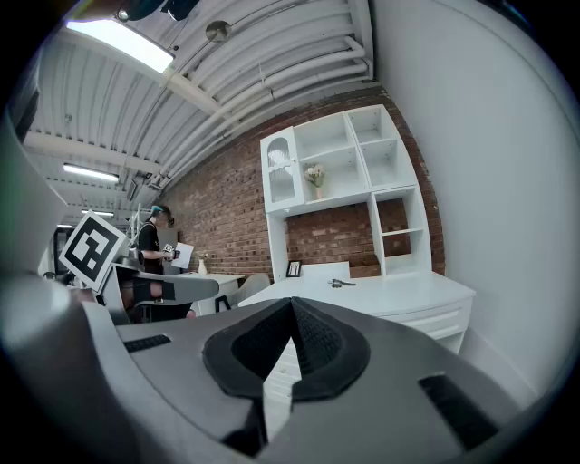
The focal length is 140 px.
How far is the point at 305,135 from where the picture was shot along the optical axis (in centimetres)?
100.8

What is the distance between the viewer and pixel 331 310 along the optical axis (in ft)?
0.267

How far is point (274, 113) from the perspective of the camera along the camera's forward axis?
1398 millimetres

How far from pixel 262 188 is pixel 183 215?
1784 millimetres

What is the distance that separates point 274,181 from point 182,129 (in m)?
2.063

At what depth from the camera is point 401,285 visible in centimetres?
53.1

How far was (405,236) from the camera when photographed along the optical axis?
0.863 meters

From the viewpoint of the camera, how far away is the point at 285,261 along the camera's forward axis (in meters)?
1.130

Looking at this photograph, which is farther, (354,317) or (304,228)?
(304,228)

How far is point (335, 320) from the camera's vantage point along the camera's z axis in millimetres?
68

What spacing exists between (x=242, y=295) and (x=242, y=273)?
0.316 metres

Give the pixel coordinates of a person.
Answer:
(153, 239)

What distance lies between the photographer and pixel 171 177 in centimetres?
227.2

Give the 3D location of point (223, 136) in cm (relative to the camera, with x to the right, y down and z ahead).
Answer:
(-98.0, -137.4, 162.6)

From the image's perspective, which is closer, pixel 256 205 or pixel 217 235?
pixel 256 205

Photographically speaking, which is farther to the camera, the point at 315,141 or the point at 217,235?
the point at 217,235

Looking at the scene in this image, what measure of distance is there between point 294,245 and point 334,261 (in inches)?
14.83

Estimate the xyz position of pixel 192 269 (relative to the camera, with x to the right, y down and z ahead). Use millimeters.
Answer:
(-1607, 624, 1908)
